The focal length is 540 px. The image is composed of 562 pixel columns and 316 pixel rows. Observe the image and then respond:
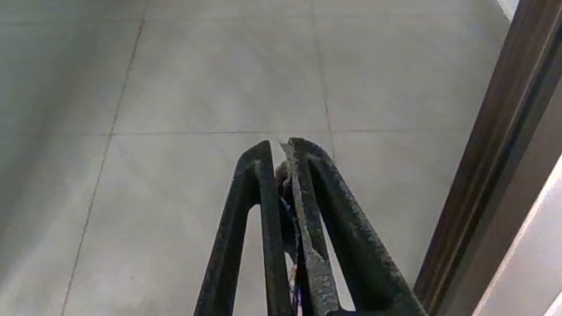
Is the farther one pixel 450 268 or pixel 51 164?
pixel 51 164

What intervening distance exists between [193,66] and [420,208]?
2.692ft

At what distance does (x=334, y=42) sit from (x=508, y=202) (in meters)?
1.27

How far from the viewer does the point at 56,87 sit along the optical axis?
1586 millimetres

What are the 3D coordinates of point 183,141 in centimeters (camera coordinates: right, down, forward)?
(-26.7, -4.5, 144.2)

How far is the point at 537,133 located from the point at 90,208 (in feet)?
3.48

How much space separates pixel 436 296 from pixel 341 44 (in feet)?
3.66

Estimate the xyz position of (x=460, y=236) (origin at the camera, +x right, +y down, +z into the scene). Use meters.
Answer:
(0.226, 0.100, 0.693)

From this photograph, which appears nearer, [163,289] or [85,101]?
[163,289]

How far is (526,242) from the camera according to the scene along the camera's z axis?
0.58 metres

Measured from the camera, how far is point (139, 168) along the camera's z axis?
4.499 ft

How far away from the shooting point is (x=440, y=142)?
1448mm

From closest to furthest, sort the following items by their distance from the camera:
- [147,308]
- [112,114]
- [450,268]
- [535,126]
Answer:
[535,126] < [450,268] < [147,308] < [112,114]

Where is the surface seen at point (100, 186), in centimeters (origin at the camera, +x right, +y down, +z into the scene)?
(-46.1, 7.2, 132.9)

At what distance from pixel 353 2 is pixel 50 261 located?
1.33m

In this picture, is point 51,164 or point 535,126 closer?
point 535,126

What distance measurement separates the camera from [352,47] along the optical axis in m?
1.74

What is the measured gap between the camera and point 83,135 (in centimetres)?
144.9

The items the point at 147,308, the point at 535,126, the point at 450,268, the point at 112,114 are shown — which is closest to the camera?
the point at 535,126

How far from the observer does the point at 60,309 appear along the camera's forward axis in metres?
1.10

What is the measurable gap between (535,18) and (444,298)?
427 millimetres

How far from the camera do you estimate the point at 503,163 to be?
0.59 m

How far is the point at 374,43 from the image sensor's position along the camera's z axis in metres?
1.76
